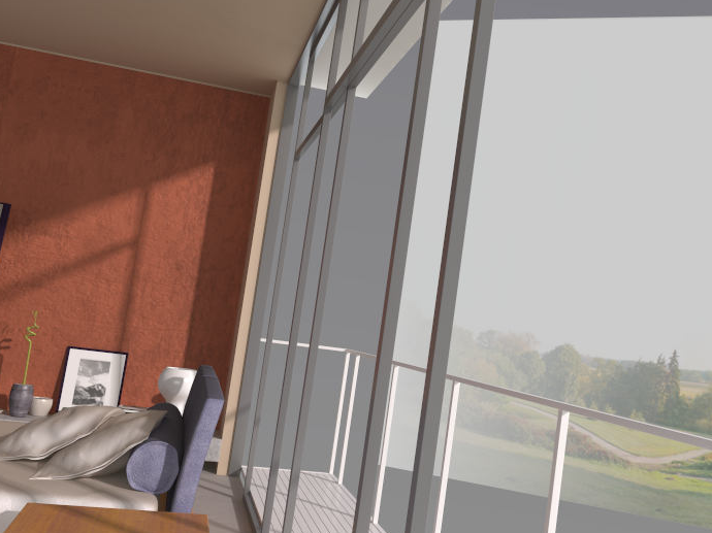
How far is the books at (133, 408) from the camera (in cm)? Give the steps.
Edge pixels: (120, 407), (148, 408)
Actual span ≈ 21.8 cm
Span in pixels = sqrt((148 - 120)^2 + (408 - 407)^2) = 28 px
Focal length ≈ 920 px
Distance from the camera = focal length * actual span / span in pixels = 920 * 21.8 / 28 = 716.3 cm
